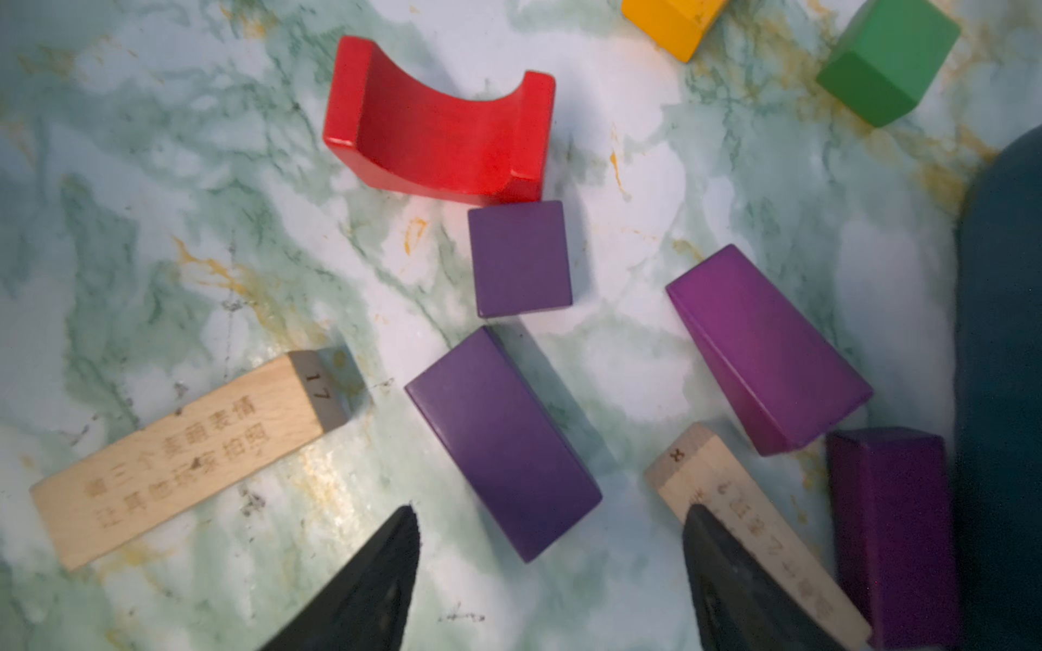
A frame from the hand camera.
<question>If paint floods the photo upward from the bottom, does the purple wedge stay clear of it longer than the red arch?</question>
<answer>No.</answer>
<question>Which way must the camera pan, left or right, for the purple wedge to arrive at the middle of the frame?</question>
<answer>Right.</answer>
<question>The purple wedge would fall on which page of a book spread, left or right, if the image is printed mirrored?</question>
<answer>Left.</answer>
<question>Which is nearer to bumping into the top border of the picture: the purple bar or the purple cube at [519, 257]?</question>
<answer>The purple cube.</answer>
